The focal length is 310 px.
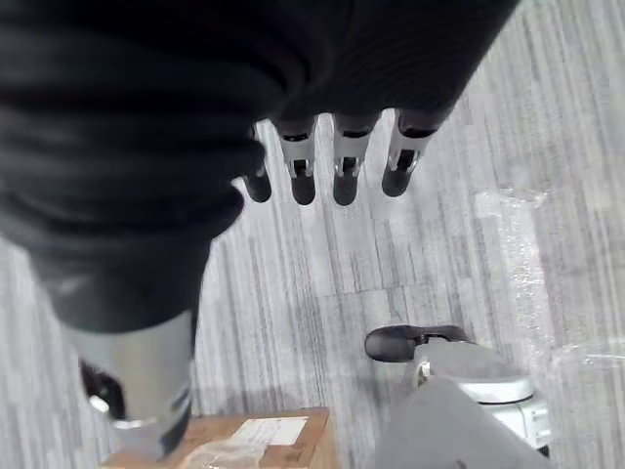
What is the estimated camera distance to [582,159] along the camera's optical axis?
557 mm

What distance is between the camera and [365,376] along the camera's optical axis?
2.208ft

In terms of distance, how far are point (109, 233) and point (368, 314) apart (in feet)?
2.182

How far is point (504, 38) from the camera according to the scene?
0.589 m

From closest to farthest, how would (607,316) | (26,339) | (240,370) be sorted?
(607,316), (240,370), (26,339)

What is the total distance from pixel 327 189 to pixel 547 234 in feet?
1.394

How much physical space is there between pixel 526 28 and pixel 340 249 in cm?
54.2

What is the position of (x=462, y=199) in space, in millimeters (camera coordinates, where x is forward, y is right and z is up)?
(616, 326, 100)

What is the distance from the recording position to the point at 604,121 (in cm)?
54.6

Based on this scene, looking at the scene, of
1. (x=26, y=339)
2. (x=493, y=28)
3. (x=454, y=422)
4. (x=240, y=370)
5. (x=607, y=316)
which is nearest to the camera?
(x=493, y=28)

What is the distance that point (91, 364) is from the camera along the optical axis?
5.8 cm

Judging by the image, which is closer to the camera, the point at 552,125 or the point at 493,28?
the point at 493,28

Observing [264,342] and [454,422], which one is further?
[264,342]

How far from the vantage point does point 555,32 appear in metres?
0.562

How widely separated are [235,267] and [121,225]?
727 mm

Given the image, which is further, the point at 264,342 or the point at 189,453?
the point at 264,342

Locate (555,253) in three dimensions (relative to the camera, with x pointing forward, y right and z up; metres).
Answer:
(0.574, 0.474, -0.006)

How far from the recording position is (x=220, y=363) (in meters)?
0.781

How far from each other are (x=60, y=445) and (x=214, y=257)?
759 mm

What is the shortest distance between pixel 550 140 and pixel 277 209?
1.785ft

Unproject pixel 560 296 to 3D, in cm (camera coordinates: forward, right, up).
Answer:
(57.2, 48.2, -8.5)

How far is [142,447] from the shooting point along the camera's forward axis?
0.237 ft

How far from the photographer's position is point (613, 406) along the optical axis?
54.3 cm
